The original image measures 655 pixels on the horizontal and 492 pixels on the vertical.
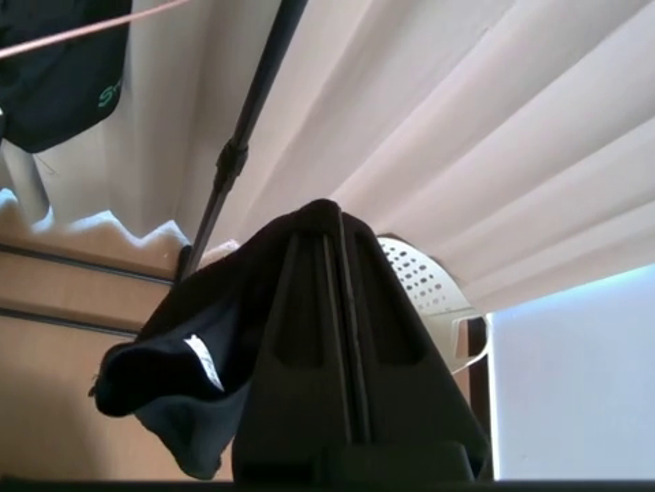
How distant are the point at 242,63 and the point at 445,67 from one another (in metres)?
0.294

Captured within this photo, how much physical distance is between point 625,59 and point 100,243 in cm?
122.4

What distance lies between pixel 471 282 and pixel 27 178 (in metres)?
1.183

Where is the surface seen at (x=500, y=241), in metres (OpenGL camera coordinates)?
(0.422, 0.012, -1.116)

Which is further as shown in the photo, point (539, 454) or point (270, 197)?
point (539, 454)

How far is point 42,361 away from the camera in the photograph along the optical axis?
3.447 ft

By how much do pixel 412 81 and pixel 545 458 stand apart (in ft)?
3.558

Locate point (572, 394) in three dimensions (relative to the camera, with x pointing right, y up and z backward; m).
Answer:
(0.637, -0.387, -1.190)

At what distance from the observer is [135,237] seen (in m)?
1.248

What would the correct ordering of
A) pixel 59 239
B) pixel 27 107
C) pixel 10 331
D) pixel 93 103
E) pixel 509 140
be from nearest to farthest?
pixel 27 107, pixel 93 103, pixel 509 140, pixel 10 331, pixel 59 239

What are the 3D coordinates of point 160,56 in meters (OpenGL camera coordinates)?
(-0.257, 0.291, -0.662)

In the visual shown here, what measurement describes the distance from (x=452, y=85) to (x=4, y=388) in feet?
3.817

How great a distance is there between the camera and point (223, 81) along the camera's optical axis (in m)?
0.720

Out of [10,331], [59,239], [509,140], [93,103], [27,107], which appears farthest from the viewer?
[59,239]

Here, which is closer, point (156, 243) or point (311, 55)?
point (311, 55)

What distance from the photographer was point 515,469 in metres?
1.287

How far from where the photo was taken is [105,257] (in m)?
1.205

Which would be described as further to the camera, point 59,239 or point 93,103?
point 59,239

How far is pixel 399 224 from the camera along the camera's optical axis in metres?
1.125

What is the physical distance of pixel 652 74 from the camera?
0.622m

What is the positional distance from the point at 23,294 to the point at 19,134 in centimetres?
67.7

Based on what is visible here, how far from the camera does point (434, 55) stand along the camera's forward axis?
23.84 inches

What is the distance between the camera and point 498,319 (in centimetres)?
149.1
